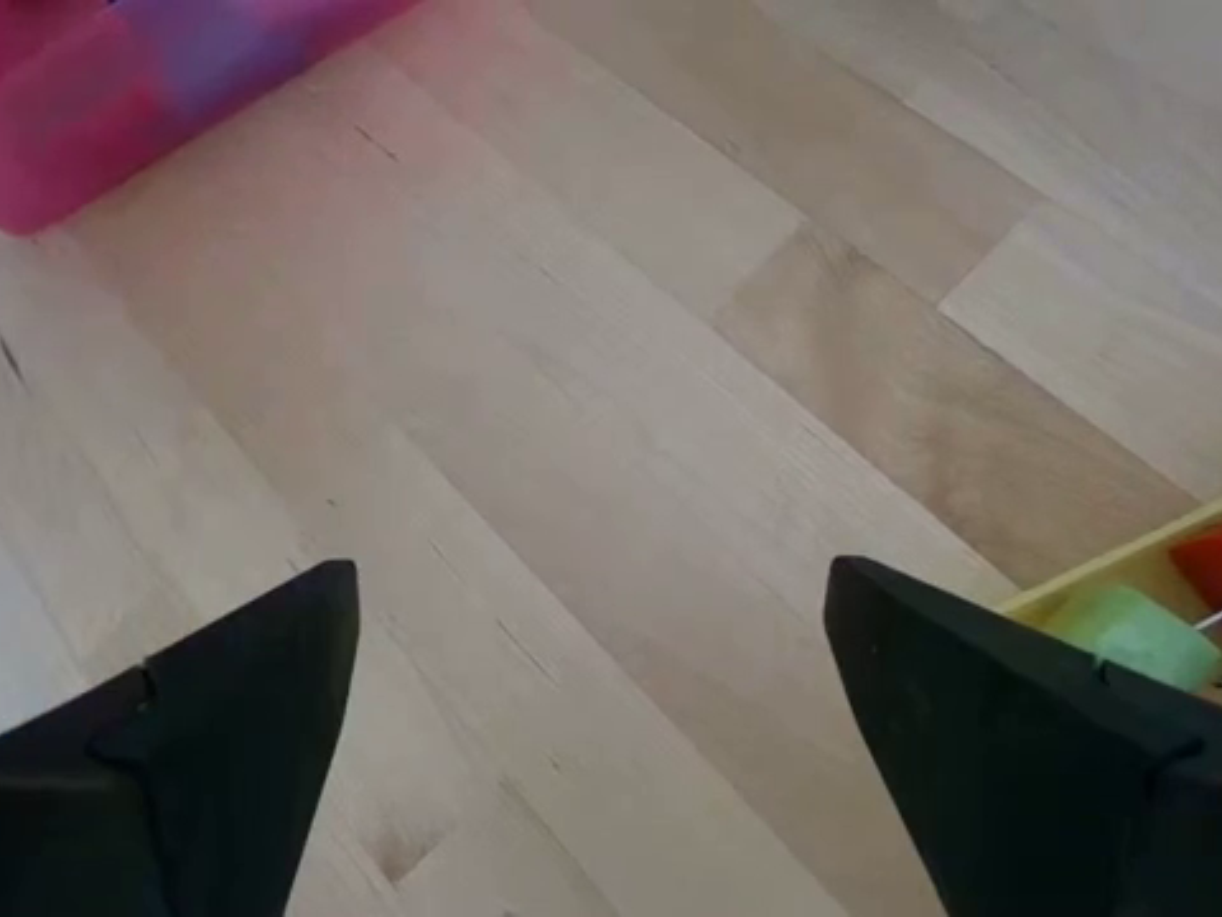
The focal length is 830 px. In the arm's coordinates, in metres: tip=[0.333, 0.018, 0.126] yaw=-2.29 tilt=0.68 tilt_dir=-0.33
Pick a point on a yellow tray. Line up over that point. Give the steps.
Yellow tray: pixel (1136, 564)
Spot straight below the gripper: (707, 643)
Gap right in the picture ~ 0.111 m
Gap up in the picture ~ 0.019 m
Picture right, in the arm's axes = (cos(yaw), sin(yaw)) = (cos(-2.29), sin(-2.29)) = (-0.659, -0.752)
Picture up, in the arm's axes = (-sin(yaw), cos(yaw)) = (0.752, -0.659)
Move = gap right * picture right + gap up * picture up = 0.111 * (-0.659, -0.752) + 0.019 * (0.752, -0.659) = (-0.059, -0.096) m
New position = tip + move = (0.333, 0.018) + (-0.059, -0.096) = (0.274, -0.078) m
Distance to move = sqrt((-0.059)**2 + (-0.096)**2) = 0.113 m
Lined up before moving (within 0.02 m)? 0.113 >= 0.02, so no
